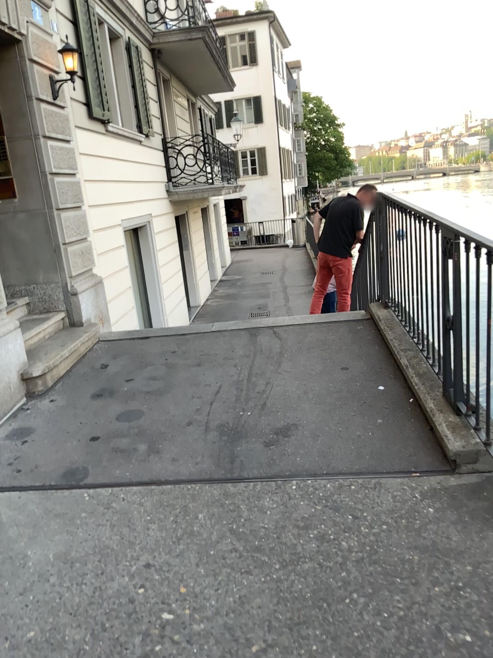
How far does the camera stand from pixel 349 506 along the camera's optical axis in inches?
97.6

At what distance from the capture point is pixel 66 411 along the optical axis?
12.3 ft

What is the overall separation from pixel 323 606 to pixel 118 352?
3.37 meters

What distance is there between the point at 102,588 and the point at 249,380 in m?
2.03

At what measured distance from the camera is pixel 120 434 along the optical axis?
132 inches

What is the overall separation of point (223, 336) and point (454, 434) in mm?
2554

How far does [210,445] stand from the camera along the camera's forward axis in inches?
124

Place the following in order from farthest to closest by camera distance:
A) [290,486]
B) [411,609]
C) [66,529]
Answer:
[290,486] > [66,529] > [411,609]

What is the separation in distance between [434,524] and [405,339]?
181 centimetres

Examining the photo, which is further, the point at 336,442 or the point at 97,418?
the point at 97,418

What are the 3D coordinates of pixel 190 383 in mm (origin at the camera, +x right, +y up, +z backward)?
(-421, -409, -3998)

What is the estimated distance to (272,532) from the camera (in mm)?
2342

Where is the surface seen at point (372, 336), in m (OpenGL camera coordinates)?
(1.06, -0.08, -4.64)

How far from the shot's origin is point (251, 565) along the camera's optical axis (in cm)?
215

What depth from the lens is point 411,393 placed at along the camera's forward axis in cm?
357

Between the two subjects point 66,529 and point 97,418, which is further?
point 97,418

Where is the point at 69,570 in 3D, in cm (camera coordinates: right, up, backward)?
(-72, -98, -221)

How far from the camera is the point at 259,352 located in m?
4.46

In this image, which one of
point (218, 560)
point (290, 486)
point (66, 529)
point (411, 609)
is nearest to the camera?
point (411, 609)

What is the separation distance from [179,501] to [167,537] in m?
0.27

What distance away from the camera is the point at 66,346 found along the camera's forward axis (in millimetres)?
4645

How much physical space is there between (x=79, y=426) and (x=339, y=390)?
1.71 metres
